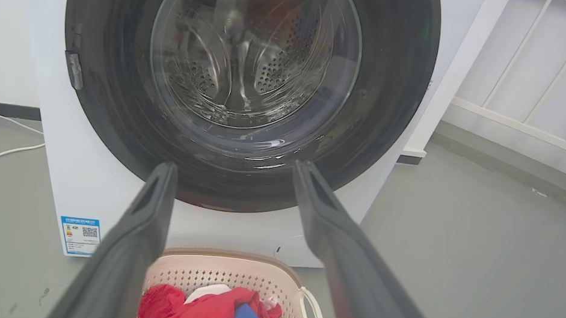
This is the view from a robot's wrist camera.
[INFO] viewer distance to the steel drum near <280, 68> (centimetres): 47.5
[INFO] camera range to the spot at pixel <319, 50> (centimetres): 45.6
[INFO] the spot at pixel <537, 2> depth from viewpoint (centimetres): 154.1
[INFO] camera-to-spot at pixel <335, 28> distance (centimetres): 42.5
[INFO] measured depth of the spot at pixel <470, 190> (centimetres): 135.8
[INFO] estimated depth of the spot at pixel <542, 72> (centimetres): 162.8
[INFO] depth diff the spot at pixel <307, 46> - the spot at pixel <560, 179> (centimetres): -117.7
